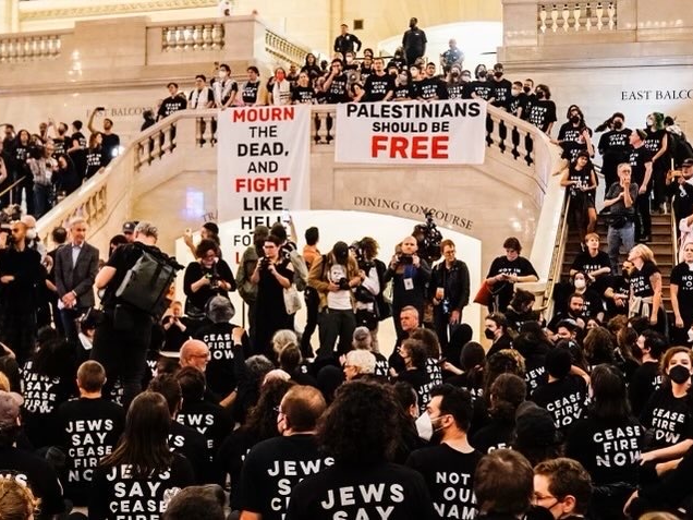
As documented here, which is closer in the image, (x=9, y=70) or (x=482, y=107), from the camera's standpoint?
(x=482, y=107)

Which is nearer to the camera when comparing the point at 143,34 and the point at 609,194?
the point at 609,194

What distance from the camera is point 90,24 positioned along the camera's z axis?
26.2 meters

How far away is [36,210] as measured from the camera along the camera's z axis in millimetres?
20154

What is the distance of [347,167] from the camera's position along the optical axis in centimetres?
2047

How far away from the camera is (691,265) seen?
40.0ft

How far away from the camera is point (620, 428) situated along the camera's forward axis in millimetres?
6312

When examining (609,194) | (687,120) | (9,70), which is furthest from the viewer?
(9,70)

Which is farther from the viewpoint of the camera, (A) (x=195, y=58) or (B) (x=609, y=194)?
(A) (x=195, y=58)

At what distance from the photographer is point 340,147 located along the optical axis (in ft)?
65.9

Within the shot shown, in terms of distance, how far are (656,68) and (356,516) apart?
2009 centimetres

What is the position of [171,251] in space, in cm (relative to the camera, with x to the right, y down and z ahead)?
(-317, -16, 2133)

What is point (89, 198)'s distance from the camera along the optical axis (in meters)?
20.0

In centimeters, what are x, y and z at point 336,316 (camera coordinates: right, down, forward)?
(-11, 60, 1248)

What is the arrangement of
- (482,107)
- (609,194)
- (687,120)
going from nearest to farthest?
(609,194) → (482,107) → (687,120)

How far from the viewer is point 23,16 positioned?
121 feet

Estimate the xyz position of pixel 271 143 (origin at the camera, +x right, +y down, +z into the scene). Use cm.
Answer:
(-127, -199, 2001)

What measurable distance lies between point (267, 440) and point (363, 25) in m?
28.4

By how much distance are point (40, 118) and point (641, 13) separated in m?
13.2

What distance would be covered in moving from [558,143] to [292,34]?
48.8 feet

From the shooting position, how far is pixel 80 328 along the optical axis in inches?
416

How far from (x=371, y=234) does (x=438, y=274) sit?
303 inches

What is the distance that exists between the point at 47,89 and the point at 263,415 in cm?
2166
